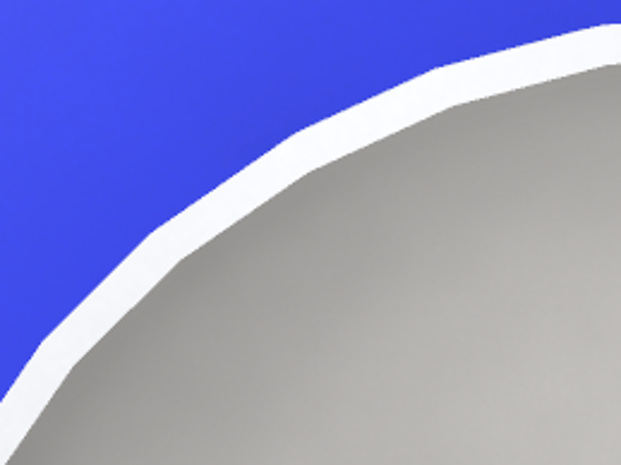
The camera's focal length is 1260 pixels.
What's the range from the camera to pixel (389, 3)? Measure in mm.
about 137 mm
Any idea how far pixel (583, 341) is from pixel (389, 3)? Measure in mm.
about 44 mm
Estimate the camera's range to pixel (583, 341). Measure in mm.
about 143 mm
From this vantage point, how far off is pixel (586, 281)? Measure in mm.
about 140 mm
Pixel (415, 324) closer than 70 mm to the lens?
no
